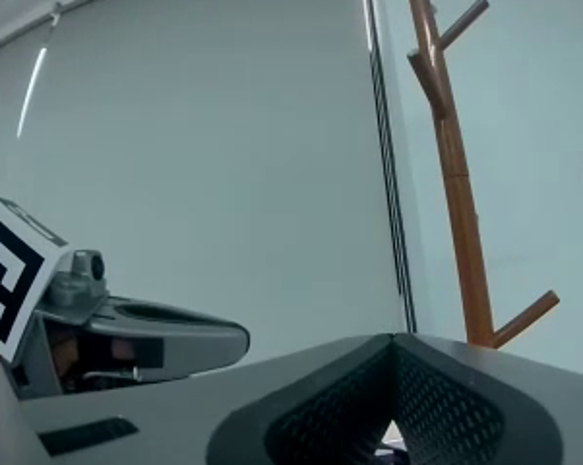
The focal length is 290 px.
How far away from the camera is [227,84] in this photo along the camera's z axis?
968 millimetres

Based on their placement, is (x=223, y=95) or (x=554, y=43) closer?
(x=554, y=43)

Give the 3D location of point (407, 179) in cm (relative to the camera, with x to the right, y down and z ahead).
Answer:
(27.9, -12.9, 67.0)

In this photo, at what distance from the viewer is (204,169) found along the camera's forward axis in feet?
3.231

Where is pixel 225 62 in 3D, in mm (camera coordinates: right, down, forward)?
(-264, -574, 971)

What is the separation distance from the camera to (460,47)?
0.593 meters

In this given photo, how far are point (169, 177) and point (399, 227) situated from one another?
0.770 meters

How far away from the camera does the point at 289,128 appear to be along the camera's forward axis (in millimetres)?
921

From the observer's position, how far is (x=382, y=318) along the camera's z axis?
86.2 centimetres

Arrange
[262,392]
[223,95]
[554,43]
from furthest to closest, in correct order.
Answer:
[223,95]
[554,43]
[262,392]

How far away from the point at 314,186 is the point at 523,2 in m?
0.923

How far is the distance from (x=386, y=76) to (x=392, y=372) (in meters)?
0.870

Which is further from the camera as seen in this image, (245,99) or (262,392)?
(245,99)

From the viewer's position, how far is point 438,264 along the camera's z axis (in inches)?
23.62

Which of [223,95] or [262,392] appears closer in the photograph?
[262,392]

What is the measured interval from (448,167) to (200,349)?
0.931 feet

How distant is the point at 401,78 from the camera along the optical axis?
2.061ft

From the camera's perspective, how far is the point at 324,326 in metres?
0.903

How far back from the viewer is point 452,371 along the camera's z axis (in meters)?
0.072

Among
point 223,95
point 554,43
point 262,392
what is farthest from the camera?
point 223,95

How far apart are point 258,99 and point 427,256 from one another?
28.65 inches

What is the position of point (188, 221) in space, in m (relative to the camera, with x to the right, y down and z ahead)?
(-0.332, -0.030, 0.996)

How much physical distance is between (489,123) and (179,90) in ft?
3.359
